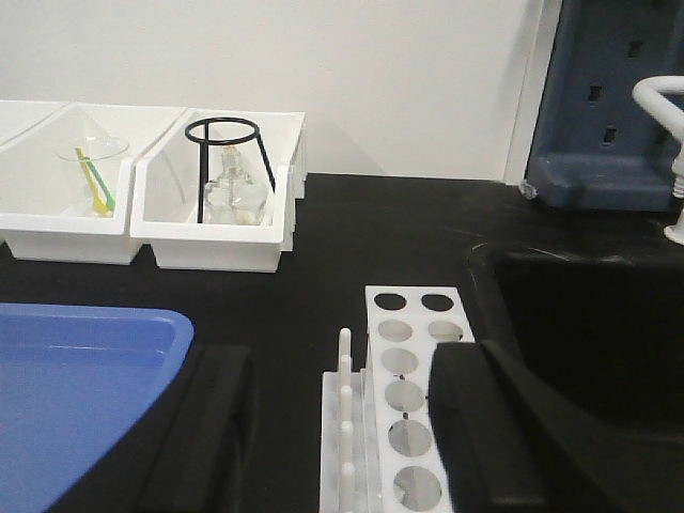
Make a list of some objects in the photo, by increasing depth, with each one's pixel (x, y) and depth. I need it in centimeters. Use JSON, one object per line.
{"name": "white rack with holes", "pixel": [379, 454], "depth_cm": 27.5}
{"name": "blue plastic tray", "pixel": [74, 381], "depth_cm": 43.6}
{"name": "white faucet", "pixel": [649, 93], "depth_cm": 51.5}
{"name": "white plastic bin", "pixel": [40, 219], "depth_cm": 53.8}
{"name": "black ring stand", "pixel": [205, 142], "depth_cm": 55.6}
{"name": "white plastic bin", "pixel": [166, 188], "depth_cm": 59.4}
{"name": "clear glass bottle", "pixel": [234, 197], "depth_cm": 62.0}
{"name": "black sink", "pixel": [654, 442], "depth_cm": 70.7}
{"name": "dark blue pegboard", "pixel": [593, 148], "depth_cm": 73.2}

